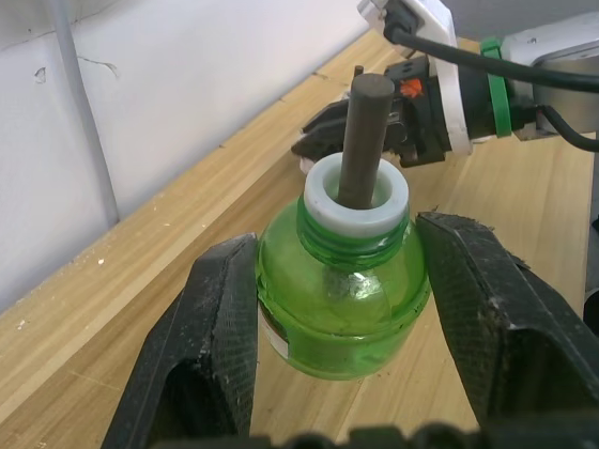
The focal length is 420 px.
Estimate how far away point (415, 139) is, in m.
0.253
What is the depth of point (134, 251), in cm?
25.4
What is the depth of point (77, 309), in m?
0.224
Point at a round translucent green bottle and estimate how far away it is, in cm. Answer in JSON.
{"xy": [343, 288], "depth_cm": 8.9}
